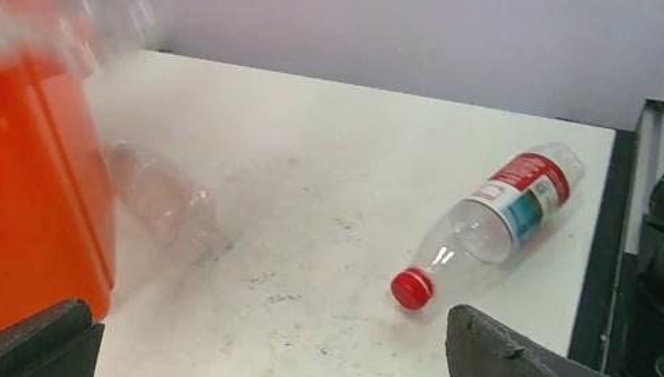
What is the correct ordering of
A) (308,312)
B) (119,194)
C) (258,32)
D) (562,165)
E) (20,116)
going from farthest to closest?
1. (258,32)
2. (119,194)
3. (562,165)
4. (308,312)
5. (20,116)

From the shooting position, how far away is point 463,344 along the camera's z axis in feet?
0.441

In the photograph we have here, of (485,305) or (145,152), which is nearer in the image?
(485,305)

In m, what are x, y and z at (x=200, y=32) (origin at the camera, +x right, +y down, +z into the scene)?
(-0.202, -0.237, 0.927)

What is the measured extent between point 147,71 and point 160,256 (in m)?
0.389

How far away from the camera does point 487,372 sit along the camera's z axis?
11.7cm

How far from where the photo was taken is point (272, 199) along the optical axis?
628 millimetres

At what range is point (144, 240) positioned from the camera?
58.5 cm

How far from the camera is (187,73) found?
0.851m

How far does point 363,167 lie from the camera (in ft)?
2.178

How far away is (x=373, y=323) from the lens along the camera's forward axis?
1.631ft

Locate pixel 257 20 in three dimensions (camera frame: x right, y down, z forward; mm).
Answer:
(-108, -239, 873)

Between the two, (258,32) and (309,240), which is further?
(258,32)

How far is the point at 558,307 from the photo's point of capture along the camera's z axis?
1.660 feet

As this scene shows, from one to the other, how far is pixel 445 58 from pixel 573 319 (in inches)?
16.03

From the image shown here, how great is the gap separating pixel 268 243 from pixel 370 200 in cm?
11.7

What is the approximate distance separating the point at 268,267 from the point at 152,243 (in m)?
0.124

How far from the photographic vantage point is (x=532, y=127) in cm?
71.2

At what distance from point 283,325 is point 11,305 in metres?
0.223

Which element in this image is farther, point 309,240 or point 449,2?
point 449,2

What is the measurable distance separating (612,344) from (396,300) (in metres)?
0.169

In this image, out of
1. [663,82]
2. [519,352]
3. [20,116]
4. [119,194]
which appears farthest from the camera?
[663,82]

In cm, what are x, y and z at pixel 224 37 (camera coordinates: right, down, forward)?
(-16.3, -22.4, 91.2)
